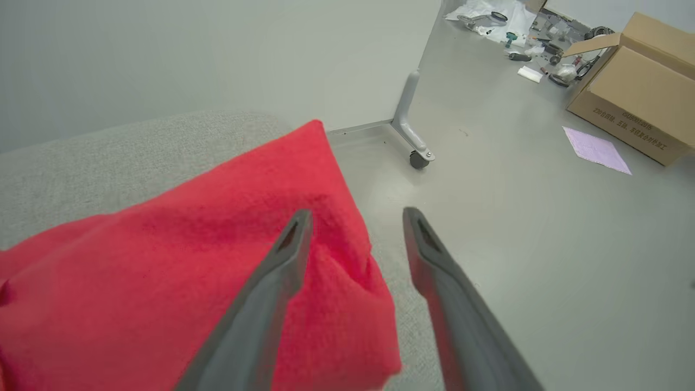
From where this photo was taken, how far away is the spot at <421, 43> in inches? Just the number.

27.8

From where this photo was taken, how far away is the spot at <83, 96> in inches? Just the number.

17.4

From where this photo was taken, how far away is the spot at <282, 91> in inches? Just the number.

24.6

From where this photo was taken, how far away is the spot at <464, 149> in inches? Just the number.

38.6

